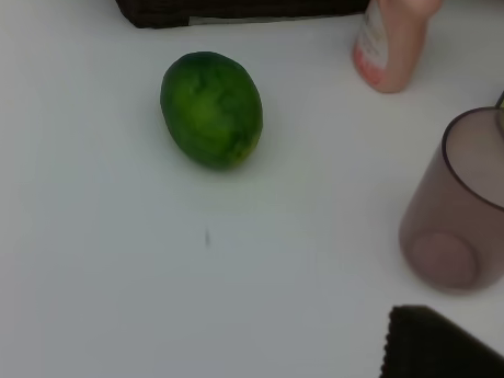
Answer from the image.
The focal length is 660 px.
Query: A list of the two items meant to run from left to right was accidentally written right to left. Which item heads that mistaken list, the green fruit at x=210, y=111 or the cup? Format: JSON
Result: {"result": "the cup"}
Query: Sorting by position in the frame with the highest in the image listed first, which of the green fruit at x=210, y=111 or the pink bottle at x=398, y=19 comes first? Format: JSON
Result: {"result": "the pink bottle"}
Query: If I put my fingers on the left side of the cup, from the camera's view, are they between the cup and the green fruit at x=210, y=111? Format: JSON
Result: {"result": "yes"}
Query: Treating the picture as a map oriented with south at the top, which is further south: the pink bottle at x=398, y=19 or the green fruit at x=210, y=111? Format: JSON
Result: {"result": "the pink bottle"}
